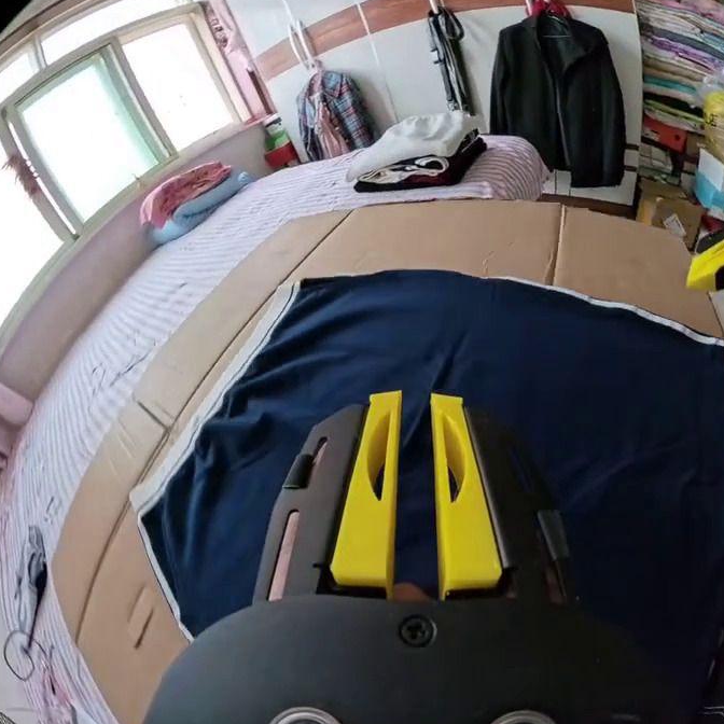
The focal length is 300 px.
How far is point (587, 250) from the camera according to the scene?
18.98 inches

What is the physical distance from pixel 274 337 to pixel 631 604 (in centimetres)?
68.3

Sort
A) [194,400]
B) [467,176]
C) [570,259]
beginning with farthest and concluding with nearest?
[467,176] > [194,400] > [570,259]

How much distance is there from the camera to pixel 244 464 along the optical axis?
1.436 feet

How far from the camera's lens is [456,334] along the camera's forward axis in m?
0.447

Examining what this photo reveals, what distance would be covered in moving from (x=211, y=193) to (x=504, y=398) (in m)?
2.643

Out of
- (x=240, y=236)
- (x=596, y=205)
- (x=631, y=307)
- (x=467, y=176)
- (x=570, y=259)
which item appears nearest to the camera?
(x=631, y=307)

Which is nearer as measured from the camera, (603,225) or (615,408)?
(615,408)

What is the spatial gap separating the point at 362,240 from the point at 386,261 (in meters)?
0.154

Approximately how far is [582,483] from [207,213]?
2.708 meters

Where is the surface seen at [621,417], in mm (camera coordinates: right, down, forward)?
(311, 60, 275)

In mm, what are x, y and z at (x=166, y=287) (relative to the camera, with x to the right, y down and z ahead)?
(-1009, -399, 1387)

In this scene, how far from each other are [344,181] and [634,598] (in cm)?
165.9

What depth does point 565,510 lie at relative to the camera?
240mm

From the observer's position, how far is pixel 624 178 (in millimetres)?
1512

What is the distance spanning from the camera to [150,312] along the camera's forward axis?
1.256 m

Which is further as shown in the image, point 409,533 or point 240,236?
point 240,236

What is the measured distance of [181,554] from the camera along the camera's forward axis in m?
0.372

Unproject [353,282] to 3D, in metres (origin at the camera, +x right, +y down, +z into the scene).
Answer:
(-0.019, -0.164, 0.624)

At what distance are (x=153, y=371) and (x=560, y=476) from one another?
38.82 inches

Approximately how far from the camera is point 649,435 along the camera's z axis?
24.5 cm

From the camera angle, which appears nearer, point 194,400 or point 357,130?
point 194,400

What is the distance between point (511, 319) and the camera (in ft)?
1.401
